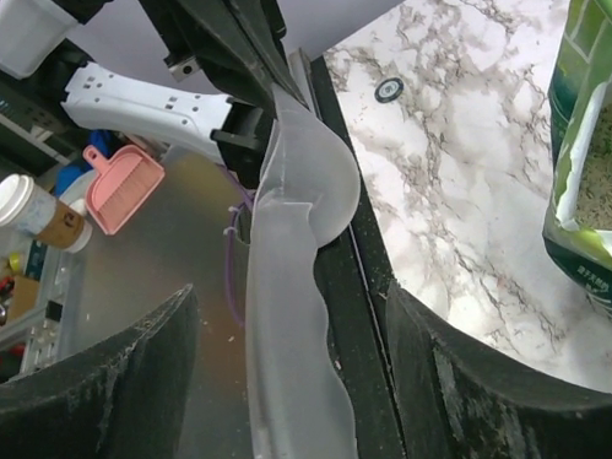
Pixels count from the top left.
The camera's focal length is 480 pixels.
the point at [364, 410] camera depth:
43.7 cm
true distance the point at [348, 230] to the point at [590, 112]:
35.9 cm
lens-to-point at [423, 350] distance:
9.5 cm
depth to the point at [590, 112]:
20.4 cm
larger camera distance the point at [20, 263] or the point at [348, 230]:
the point at [20, 263]
